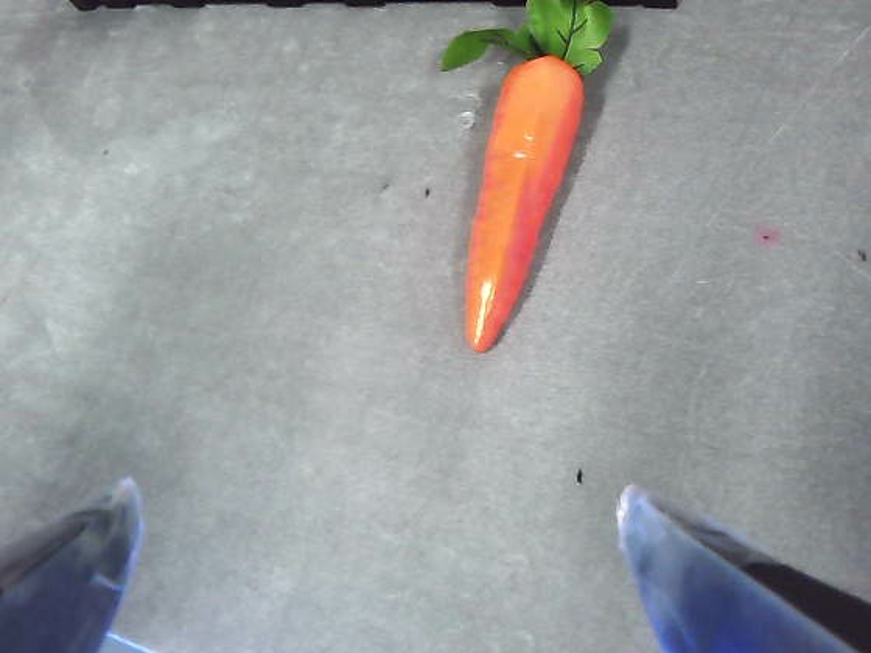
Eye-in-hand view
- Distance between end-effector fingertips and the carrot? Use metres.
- about 0.246 meters
